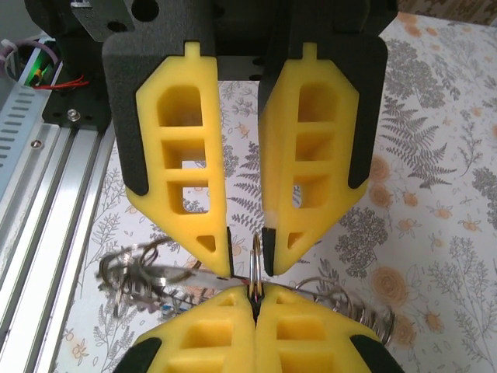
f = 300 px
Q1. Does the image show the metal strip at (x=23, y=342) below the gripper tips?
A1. yes

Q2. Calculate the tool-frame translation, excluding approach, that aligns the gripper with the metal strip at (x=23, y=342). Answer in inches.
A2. 7.5 inches to the left, 6.0 inches down

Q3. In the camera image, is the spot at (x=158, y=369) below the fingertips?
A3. yes

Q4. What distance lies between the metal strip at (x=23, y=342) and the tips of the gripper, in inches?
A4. approximately 10.4 inches

